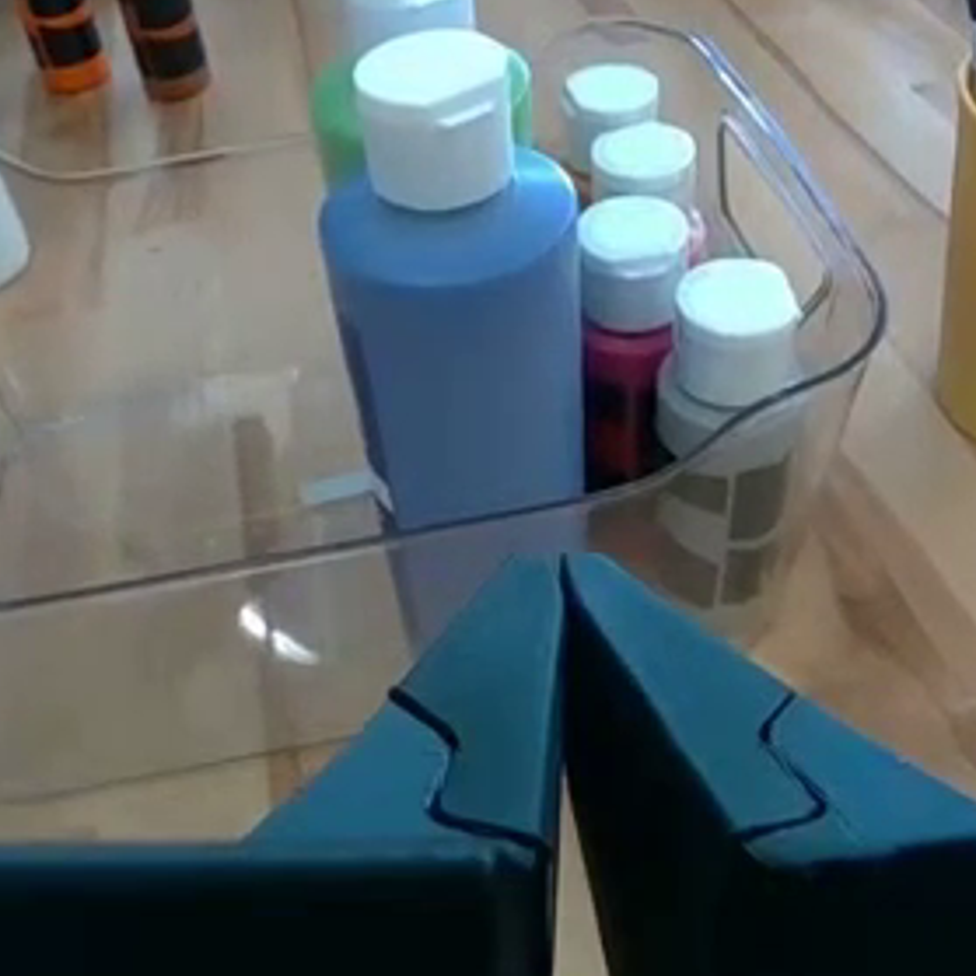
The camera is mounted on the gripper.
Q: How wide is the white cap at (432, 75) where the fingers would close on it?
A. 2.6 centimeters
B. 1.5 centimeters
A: A.
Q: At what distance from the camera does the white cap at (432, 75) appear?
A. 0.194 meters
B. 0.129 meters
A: A.
